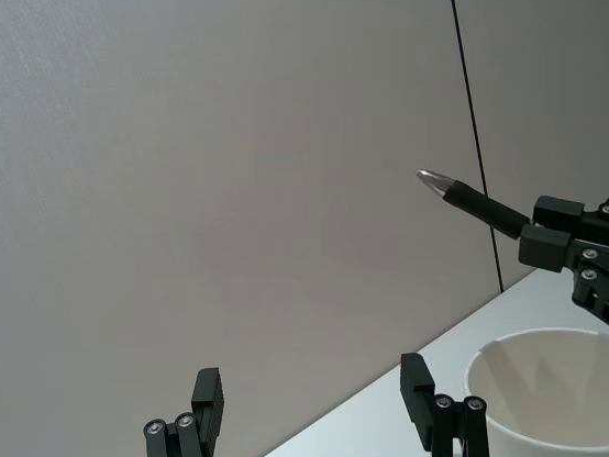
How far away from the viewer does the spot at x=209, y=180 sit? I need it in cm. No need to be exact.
Close to 32 cm.
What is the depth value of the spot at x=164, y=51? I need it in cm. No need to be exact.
It's 29 cm away.
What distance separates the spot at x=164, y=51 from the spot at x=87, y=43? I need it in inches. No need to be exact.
Somewhere around 2 in.
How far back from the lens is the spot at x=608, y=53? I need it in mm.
530 mm or so.
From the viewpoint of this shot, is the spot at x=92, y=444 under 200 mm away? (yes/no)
No
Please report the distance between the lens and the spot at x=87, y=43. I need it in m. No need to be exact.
Approximately 0.27 m.
